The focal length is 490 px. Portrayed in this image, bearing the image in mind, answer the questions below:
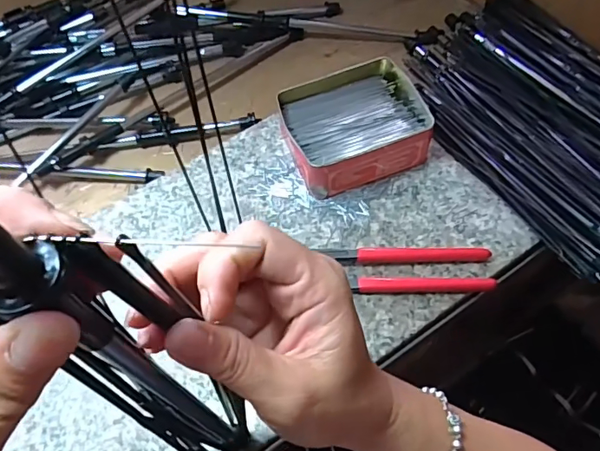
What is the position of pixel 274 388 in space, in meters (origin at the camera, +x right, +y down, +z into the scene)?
(-0.009, 0.060, 0.179)

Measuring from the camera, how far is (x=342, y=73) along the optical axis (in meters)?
0.464

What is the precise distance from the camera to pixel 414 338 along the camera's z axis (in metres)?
0.373

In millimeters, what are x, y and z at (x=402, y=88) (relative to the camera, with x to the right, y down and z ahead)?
(98, -130, 462)

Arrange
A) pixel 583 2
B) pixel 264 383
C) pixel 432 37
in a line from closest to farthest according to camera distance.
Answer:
pixel 264 383 < pixel 583 2 < pixel 432 37

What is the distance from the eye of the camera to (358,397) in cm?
20.1

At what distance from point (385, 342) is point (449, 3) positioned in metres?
0.448

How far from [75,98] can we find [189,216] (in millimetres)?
229

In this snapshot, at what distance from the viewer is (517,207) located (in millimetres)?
425

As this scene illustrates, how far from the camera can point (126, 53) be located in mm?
551

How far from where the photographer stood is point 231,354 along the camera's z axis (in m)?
0.177

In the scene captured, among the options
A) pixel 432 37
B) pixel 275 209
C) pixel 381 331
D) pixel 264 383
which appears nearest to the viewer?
pixel 264 383

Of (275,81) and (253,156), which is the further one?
(275,81)

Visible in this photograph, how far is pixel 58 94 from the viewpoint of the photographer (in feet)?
1.780

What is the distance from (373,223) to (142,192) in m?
0.218

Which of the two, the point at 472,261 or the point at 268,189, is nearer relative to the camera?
the point at 472,261

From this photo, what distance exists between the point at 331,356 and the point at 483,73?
0.415 m

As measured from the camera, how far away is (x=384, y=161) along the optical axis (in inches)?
16.88

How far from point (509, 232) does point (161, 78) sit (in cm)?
40.3

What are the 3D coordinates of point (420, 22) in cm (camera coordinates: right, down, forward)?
(14.6, -24.5, 58.7)

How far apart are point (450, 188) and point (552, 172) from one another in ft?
0.290

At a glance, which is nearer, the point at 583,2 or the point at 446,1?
the point at 583,2

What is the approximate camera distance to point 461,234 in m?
0.415
